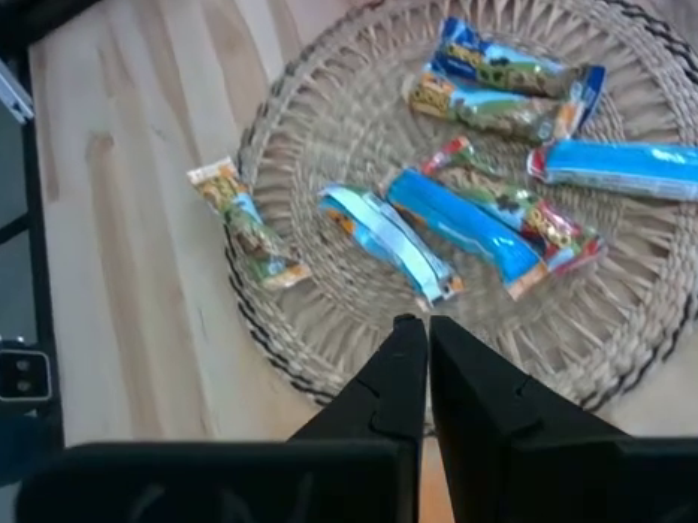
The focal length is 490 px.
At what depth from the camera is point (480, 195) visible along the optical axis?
31.2cm

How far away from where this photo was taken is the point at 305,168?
40.6cm

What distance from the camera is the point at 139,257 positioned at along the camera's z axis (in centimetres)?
45.4

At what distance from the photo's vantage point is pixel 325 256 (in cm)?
37.7

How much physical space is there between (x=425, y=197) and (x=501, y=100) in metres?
0.086

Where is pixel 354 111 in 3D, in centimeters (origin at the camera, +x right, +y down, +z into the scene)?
(0.6, -12.4, 40.2)

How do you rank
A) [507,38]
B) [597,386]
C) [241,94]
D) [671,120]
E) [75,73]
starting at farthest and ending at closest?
[75,73] > [241,94] > [507,38] > [671,120] > [597,386]

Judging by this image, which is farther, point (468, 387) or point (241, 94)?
point (241, 94)

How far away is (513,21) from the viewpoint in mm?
369

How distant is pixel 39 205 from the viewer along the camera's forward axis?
530mm

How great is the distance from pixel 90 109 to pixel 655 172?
1.787 feet

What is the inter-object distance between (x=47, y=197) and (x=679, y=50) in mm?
587

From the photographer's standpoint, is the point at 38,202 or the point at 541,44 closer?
the point at 541,44

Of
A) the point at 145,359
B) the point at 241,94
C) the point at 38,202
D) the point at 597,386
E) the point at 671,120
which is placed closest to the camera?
the point at 597,386

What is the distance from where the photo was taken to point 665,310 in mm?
275

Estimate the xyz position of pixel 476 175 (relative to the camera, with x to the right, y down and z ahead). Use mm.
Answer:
(84, -57, 314)

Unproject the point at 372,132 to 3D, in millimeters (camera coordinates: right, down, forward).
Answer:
(20, -104, 390)

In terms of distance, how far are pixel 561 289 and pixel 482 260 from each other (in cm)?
5.5

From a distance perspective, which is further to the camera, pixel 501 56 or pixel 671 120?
pixel 501 56

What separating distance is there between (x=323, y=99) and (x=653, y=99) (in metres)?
0.254

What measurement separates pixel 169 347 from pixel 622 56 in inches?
16.25

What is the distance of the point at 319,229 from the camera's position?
385 millimetres

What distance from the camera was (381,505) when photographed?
3.5 centimetres
